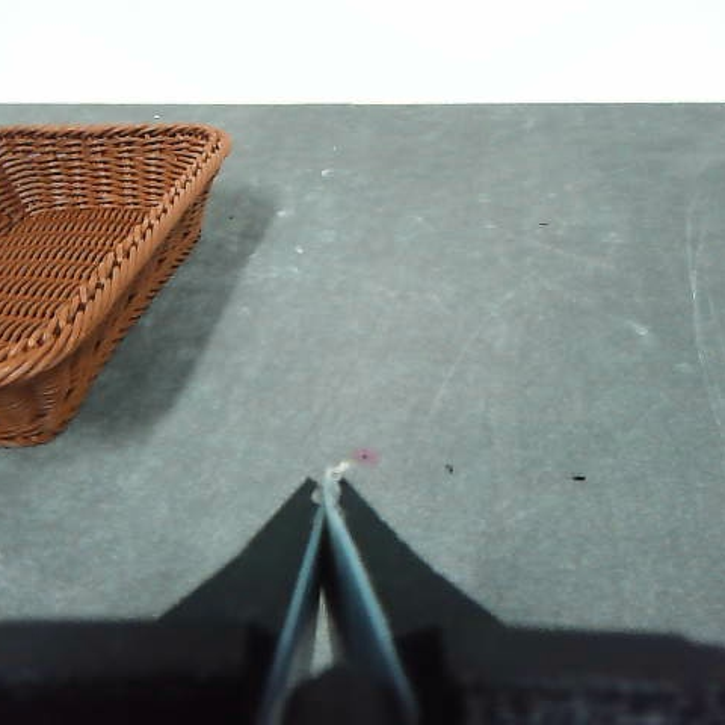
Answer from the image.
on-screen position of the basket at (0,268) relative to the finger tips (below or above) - above
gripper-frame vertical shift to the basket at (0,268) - 0.030 metres down
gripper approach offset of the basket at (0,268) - 0.310 metres
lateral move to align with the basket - 0.210 metres to the left
